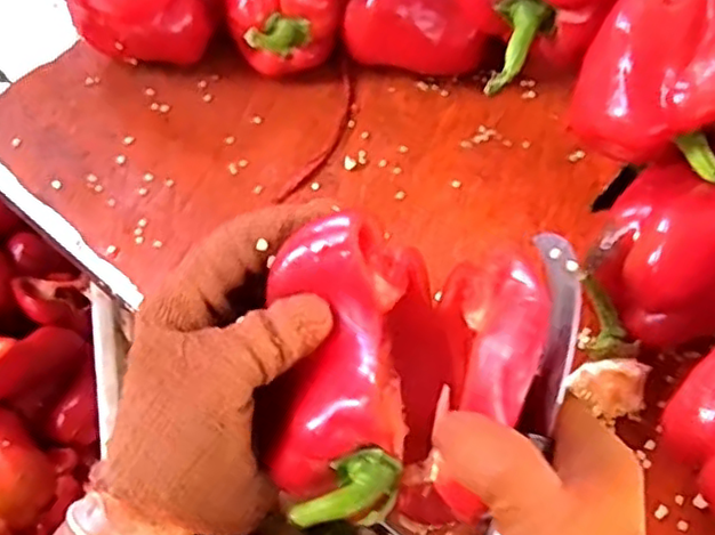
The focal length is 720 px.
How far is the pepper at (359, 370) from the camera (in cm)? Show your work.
Edge pixels: (344, 213), (320, 524)
Actual span ≈ 12.6 cm
Apparent span = √((344 - 320)² + (524 - 213)²) = 312 px
Depth = focal length · actual span / apparent span = 720 · 12.6 / 312 = 29.1 cm
